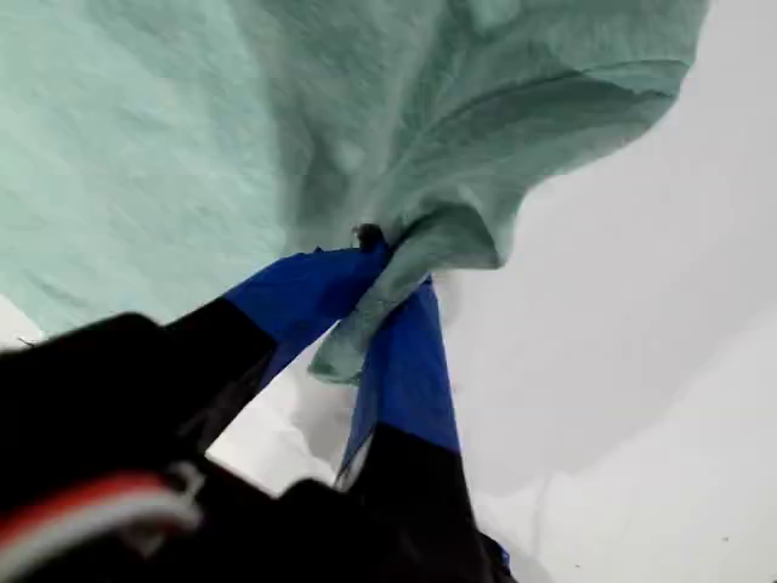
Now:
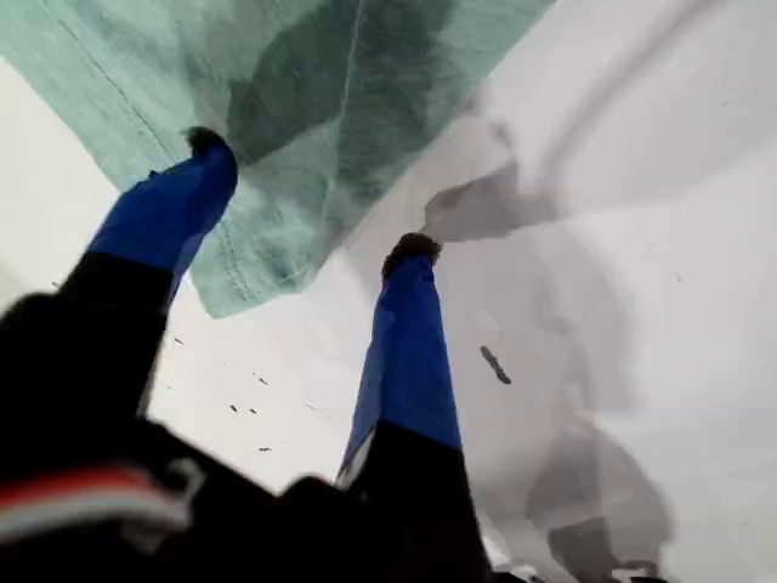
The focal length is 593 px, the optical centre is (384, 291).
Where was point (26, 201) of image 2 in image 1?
out of view
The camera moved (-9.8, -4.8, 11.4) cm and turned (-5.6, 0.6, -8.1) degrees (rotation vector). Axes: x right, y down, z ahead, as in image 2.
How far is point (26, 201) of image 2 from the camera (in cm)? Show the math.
Match in image 1: out of view, so can't triangulate
Depth by eye ≈ 20.0 cm
